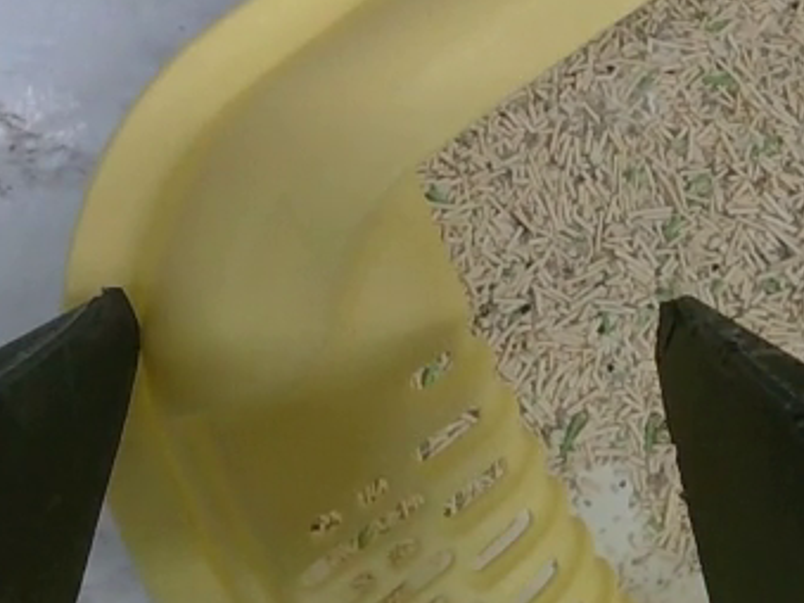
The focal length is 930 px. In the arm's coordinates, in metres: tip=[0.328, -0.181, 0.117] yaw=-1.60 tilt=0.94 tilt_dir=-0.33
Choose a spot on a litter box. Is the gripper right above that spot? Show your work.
Litter box: pixel (373, 575)
Spot straight below the gripper: (375, 313)
Gap right in the picture ~ 0.000 m
Gap up in the picture ~ -0.045 m
Picture right, in the arm's axes = (cos(yaw), sin(yaw)) = (cos(-1.60), sin(-1.60)) = (-0.029, -1.000)
Picture up, in the arm's axes = (-sin(yaw), cos(yaw)) = (1.000, -0.029)
Move = gap right * picture right + gap up * picture up = 0.000 * (-0.029, -1.000) + (-0.045) * (1.000, -0.029) = (-0.045, 0.001) m
New position = tip + move = (0.328, -0.181) + (-0.045, 0.001) = (0.283, -0.180) m
Length of the move = sqrt((-0.045)**2 + 0.001**2) = 0.045 m
Lined up (within 0.02 m)? 0.045 >= 0.02, so no
